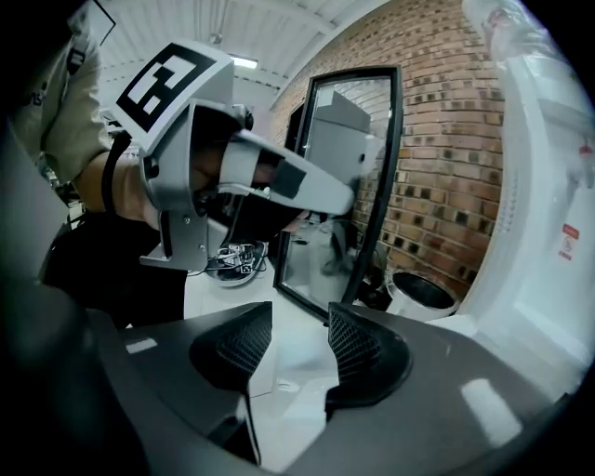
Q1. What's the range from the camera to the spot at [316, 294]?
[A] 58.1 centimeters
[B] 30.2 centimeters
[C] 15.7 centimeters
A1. [A] 58.1 centimeters

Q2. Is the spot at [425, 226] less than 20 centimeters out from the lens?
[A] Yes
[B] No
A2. [B] No

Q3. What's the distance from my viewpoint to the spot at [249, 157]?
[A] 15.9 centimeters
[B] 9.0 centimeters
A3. [B] 9.0 centimeters

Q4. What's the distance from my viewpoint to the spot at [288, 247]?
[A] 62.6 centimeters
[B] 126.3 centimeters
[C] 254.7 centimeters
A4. [A] 62.6 centimeters

